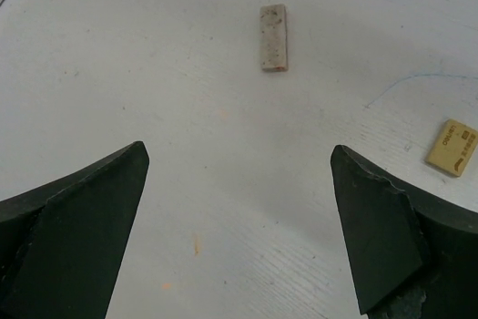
Query: How much reach is still needed along the approach axis to get level with the small tan block located at (450, 154)? Write numbers in words.
Result: four centimetres
Query: Operator question: is the small tan block located at (450, 154) to the gripper's left in this view? (yes/no)
Result: no
